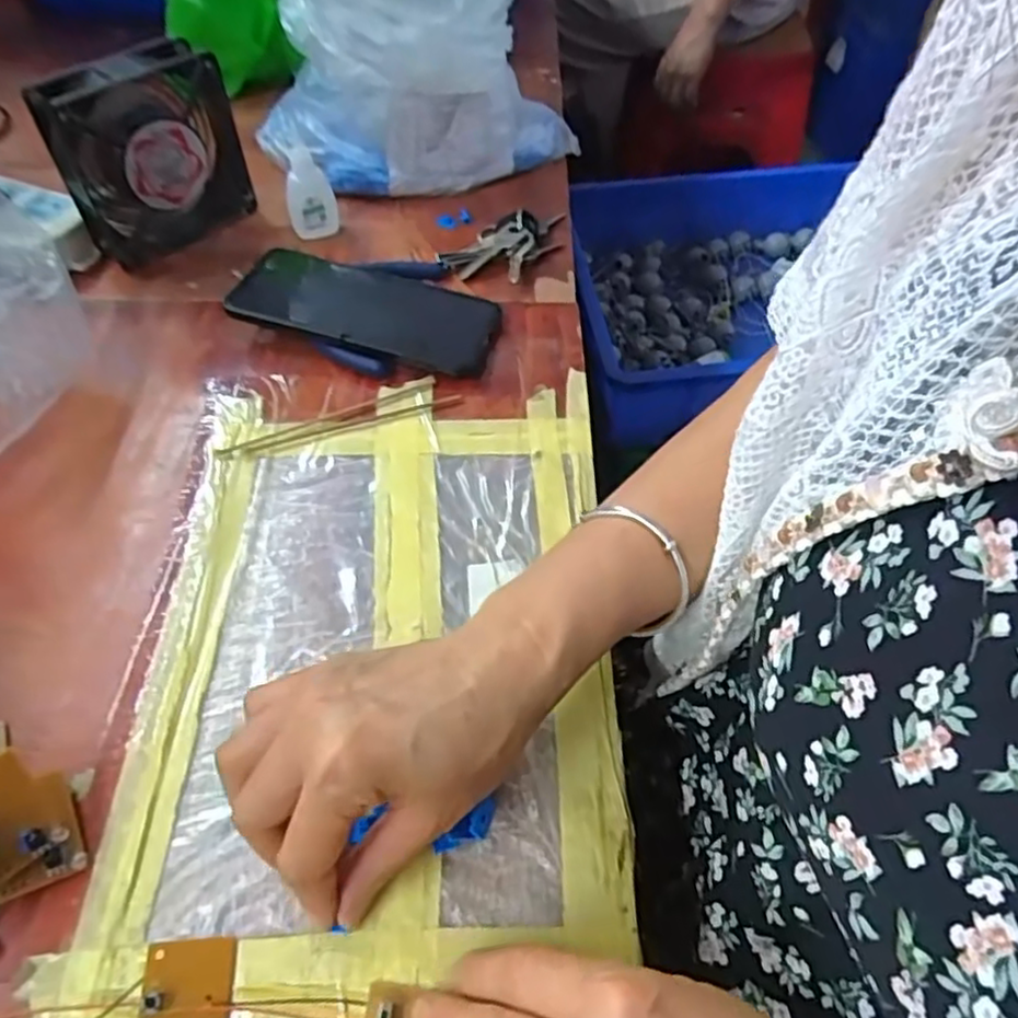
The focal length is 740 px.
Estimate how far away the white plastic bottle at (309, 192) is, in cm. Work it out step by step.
Opposite edges: (299, 144), (320, 239)
Physical size parallel to the image plane ≈ 7.4 cm
Apparent size = √((320 − 299)² + (239 − 144)²) = 97 px
Distance = focal length × physical size ÷ apparent size = 740 × 7.4 ÷ 97 = 56.5 cm
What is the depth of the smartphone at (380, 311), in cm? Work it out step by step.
Opposite edges: (243, 278), (493, 348)
Physical size parallel to the image plane ≈ 17.5 cm
Apparent size = √((493 − 243)² + (348 − 278)²) = 260 px
Distance = focal length × physical size ÷ apparent size = 740 × 17.5 ÷ 260 = 49.8 cm
